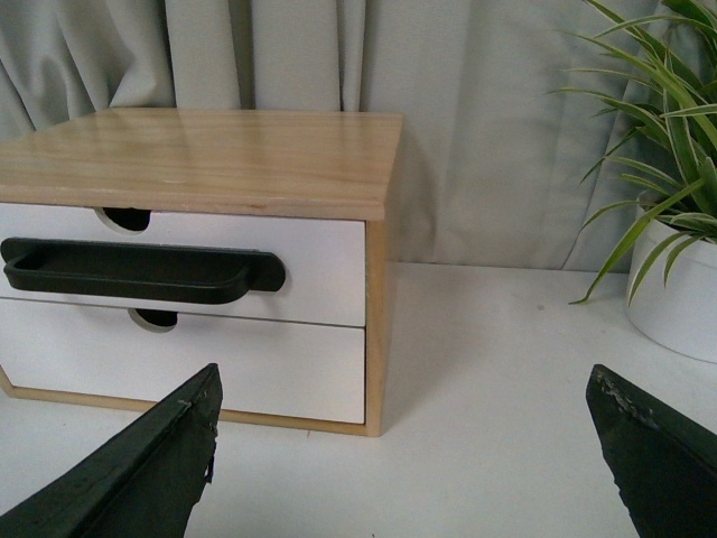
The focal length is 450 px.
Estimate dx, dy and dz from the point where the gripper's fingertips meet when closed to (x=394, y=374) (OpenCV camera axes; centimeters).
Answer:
(2.7, 7.7, 34.1)

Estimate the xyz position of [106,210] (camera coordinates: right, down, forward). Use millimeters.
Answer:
(-170, -43, 299)

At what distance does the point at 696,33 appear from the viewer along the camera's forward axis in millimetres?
437

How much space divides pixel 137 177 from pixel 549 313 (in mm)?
455

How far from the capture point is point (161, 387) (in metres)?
0.373

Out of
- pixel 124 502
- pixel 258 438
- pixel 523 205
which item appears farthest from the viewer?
pixel 523 205

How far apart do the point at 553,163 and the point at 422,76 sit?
187 mm

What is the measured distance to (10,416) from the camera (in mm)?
393

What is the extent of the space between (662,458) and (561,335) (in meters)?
0.455

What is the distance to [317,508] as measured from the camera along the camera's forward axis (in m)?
0.321

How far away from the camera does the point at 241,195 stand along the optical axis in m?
0.273

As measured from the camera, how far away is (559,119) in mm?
501

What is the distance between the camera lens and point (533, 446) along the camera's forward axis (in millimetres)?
368

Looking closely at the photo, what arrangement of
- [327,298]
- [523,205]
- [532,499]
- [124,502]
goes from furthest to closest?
[523,205] > [532,499] > [327,298] > [124,502]

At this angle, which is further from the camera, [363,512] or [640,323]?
[640,323]

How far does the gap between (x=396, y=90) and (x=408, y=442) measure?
1.195 ft

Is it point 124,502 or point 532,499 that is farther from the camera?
point 532,499

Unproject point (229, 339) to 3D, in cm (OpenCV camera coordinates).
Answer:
(-9.7, 4.8, 33.2)

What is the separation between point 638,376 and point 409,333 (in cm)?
23.2

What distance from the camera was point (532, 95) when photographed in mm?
492

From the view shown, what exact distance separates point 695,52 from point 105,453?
1.972ft

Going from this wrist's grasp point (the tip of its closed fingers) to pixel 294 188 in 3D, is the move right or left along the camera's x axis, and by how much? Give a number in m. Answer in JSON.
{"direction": "left", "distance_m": 0.049}

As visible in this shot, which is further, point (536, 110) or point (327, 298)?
point (536, 110)

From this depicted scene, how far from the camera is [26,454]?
0.359m

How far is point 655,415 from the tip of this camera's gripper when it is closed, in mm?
50

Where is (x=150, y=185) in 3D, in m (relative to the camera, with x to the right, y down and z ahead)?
(-0.136, -0.058, 0.290)

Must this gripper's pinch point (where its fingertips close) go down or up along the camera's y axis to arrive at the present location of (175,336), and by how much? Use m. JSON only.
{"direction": "down", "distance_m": 0.025}
